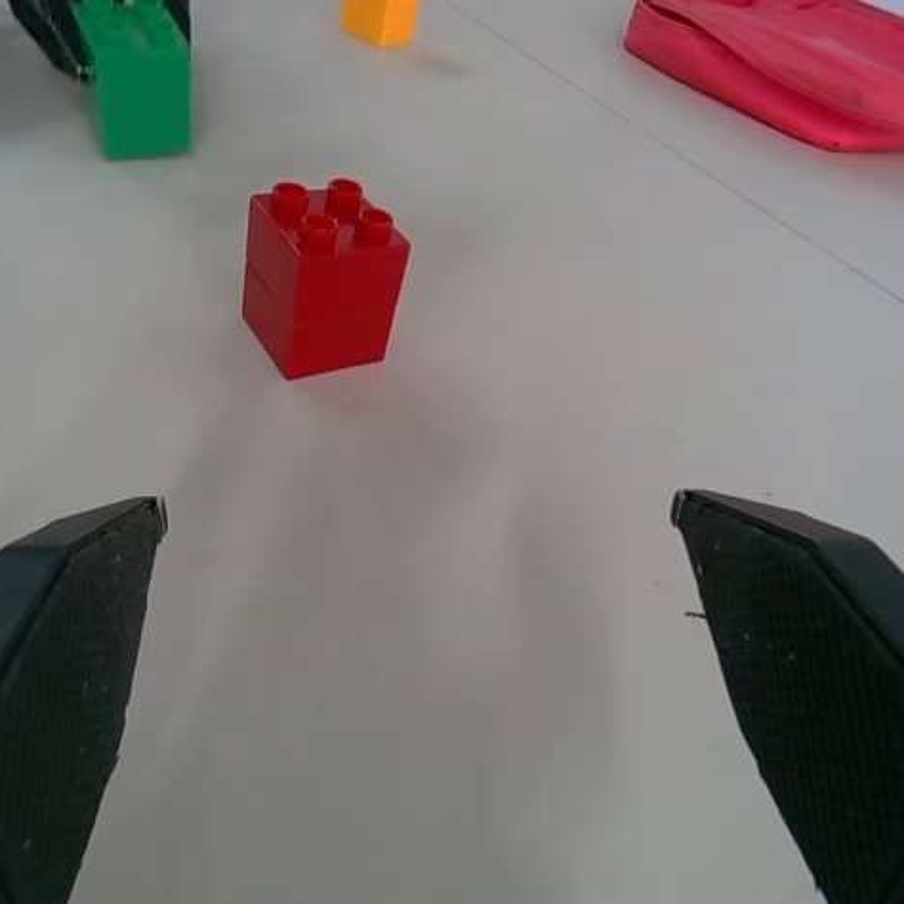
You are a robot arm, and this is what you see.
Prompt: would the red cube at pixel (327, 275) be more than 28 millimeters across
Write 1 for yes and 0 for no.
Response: 1

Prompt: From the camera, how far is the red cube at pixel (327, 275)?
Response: 182 millimeters

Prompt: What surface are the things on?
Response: They are on a smooth, pale grey or white surface with a thin seam line.

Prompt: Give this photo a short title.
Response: Toy bricks on a tabletop

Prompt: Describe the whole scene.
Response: A red toy brick with four studs stands on a pale surface, in front of the open dark jaws of a gripper. Farther back are a green brick with something black around it, part of a yellow-orange block, and a pinkish-red fabric item that looks like a pouch.

